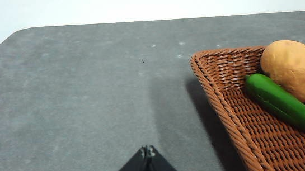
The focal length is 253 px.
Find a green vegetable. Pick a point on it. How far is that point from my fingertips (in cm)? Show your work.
Where the fingertips would meet: pixel (149, 164), depth ≈ 12.3 cm
Green vegetable: pixel (284, 103), depth ≈ 30.4 cm
Ahead = object depth - fingertip depth = 30.4 - 12.3 = 18.1 cm
Right of the fingertips ≈ 16.1 cm
Down from the fingertips ≈ -2.9 cm
Distance = sqrt(ahead^2 + right^2 + down^2) = sqrt(18.1^2 + 16.1^2 + (-2.9)^2) = 24.4 cm
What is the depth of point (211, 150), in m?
0.292
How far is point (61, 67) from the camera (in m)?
0.499
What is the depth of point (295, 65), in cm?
31.7
